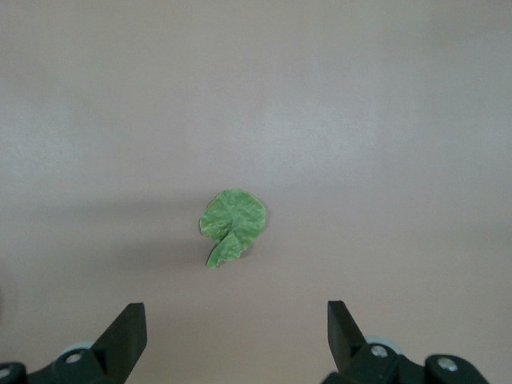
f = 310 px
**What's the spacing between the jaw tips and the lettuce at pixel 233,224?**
Roughly 15.0 inches.

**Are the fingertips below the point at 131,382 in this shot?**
No.

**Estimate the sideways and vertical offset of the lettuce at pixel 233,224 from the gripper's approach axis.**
Left 1.1 inches, then down 1.5 inches.

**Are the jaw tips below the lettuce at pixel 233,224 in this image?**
Yes.

